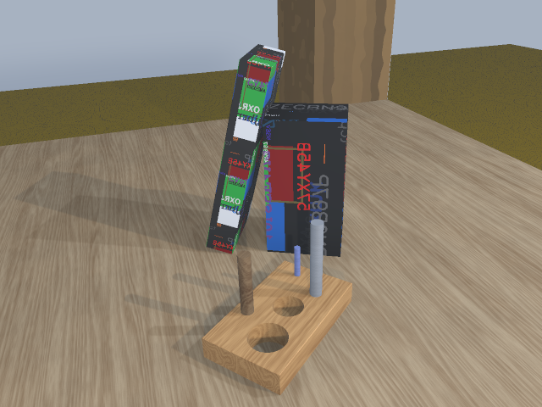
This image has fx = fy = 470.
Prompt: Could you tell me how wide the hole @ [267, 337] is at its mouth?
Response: 2.9 cm

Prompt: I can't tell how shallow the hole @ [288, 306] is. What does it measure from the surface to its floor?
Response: 1.2 cm

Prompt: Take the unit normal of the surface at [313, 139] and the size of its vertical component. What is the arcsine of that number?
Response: 0°

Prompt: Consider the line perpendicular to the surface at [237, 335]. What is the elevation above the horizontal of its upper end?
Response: 90°

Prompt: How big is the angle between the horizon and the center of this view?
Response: 27°

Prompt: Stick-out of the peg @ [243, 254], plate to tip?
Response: 5.0 cm

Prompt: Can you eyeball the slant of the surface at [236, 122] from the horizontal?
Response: 90°

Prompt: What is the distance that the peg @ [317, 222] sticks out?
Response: 6.3 cm

